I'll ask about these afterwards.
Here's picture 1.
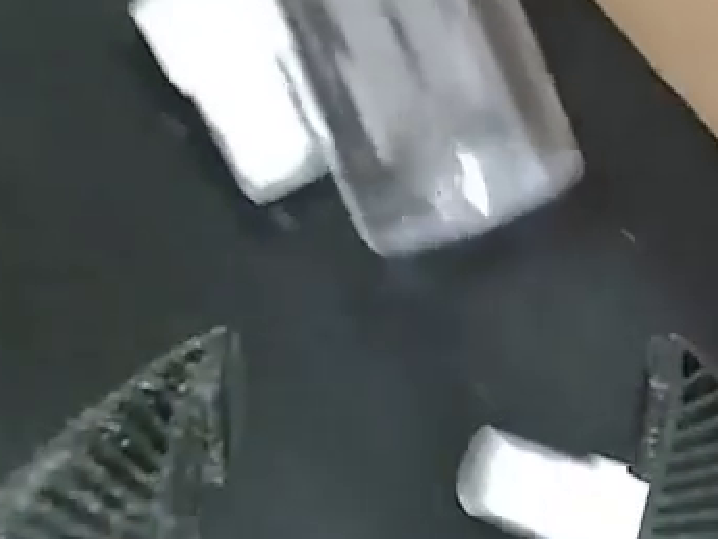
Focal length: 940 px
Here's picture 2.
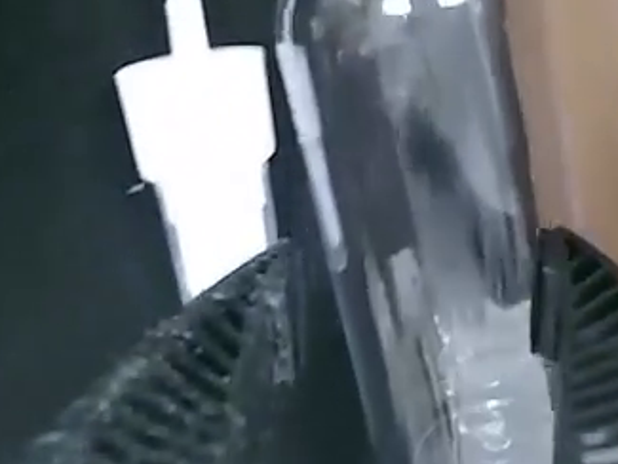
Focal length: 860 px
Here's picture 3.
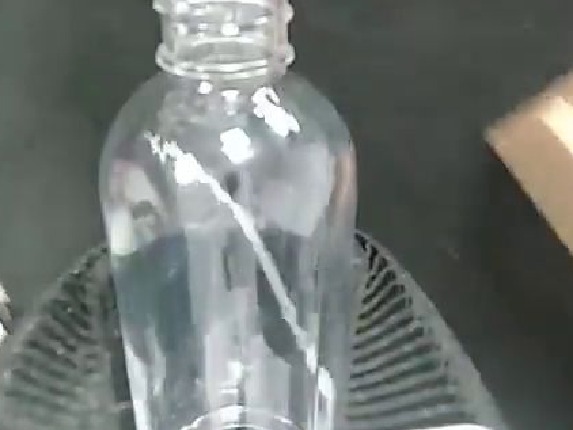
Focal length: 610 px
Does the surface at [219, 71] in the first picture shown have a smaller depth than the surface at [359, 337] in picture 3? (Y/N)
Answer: N
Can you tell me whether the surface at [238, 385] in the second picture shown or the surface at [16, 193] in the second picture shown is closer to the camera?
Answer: surface at [238, 385] in the second picture shown
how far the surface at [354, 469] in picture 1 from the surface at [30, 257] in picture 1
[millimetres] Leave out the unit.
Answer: 81
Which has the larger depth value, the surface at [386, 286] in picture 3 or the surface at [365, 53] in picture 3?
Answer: surface at [365, 53] in picture 3
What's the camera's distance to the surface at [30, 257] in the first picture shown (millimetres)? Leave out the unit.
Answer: 186
